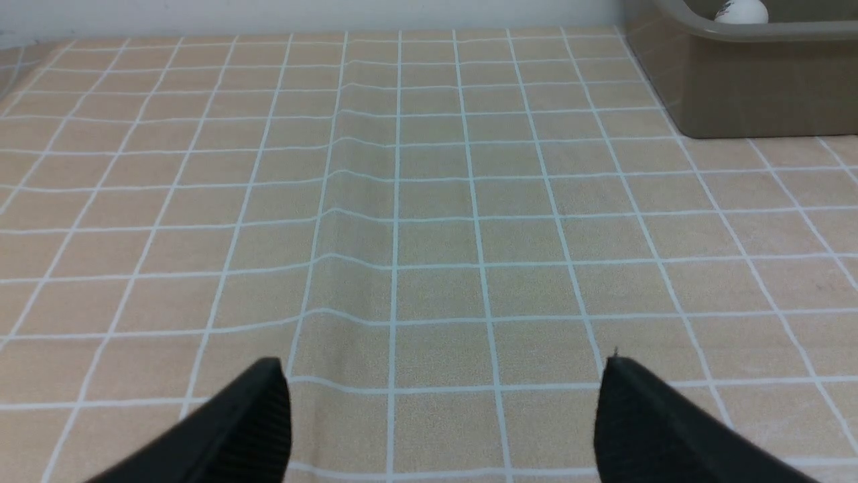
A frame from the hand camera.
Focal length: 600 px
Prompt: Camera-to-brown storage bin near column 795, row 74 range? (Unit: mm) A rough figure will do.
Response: 360 mm.

